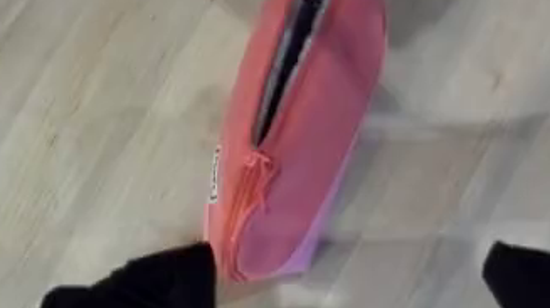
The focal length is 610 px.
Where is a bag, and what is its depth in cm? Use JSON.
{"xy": [315, 47], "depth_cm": 35.3}
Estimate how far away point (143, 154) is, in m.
0.458
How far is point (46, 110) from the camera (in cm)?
47.6
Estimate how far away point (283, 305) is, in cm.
42.7
